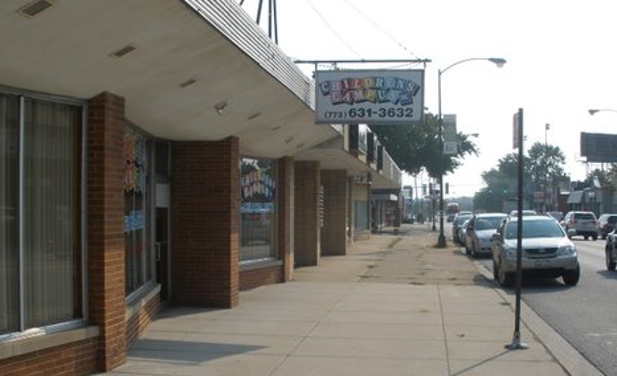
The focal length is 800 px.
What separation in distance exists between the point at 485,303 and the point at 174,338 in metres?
6.61

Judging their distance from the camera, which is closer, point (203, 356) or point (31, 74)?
point (31, 74)

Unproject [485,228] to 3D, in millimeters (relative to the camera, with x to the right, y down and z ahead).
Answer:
(6443, 1472, 29260)

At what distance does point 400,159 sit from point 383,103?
170ft

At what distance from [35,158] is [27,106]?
482 mm

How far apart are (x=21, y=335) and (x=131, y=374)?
133 centimetres

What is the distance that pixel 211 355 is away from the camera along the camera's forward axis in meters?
9.14

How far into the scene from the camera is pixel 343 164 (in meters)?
25.9

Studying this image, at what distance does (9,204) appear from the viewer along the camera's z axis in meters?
7.17

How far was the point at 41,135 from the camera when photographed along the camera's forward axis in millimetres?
7580

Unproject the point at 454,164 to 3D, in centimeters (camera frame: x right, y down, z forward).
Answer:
(1284, -203, 7046)

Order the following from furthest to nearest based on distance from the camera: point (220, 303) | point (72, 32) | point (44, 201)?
point (220, 303), point (44, 201), point (72, 32)

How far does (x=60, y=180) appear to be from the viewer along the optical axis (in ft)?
25.7

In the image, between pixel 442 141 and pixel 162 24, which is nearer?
pixel 162 24

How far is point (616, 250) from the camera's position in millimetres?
21043

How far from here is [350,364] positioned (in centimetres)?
875

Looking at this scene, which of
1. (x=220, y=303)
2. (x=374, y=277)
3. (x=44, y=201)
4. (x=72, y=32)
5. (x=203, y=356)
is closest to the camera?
(x=72, y=32)

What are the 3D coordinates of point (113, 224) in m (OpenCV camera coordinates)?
(-2.00, 0.37, 8.24)

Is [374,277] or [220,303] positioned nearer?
[220,303]

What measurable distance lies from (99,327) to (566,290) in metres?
11.8

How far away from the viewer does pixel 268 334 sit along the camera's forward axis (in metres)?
10.7

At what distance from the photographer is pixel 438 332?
1107cm

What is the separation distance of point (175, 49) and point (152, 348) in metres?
3.75
